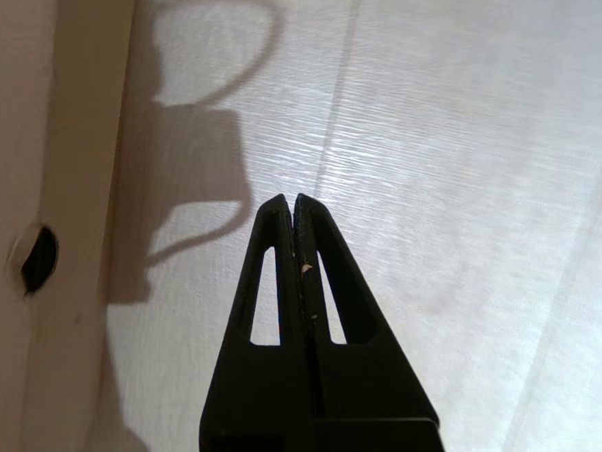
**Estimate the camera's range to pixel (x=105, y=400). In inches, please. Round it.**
13 in

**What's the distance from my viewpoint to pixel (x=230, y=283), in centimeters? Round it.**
31 cm

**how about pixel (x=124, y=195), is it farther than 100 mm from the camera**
yes

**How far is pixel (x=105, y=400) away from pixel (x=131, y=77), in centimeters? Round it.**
23 cm

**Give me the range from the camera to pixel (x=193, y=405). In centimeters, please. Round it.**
33 cm

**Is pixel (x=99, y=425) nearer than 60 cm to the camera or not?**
yes

